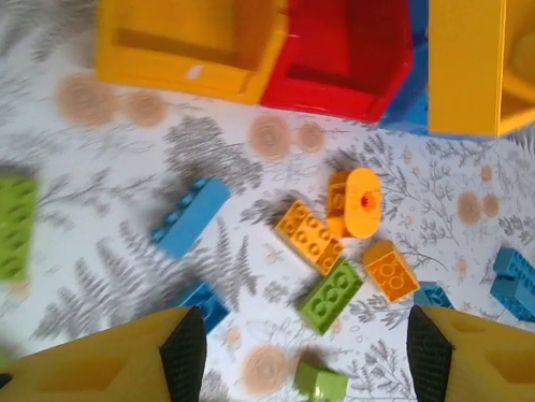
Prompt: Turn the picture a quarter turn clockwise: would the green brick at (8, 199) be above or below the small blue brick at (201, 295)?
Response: above

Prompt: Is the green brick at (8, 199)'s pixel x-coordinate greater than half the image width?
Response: no

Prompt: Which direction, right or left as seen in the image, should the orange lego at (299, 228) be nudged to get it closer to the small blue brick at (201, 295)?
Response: left

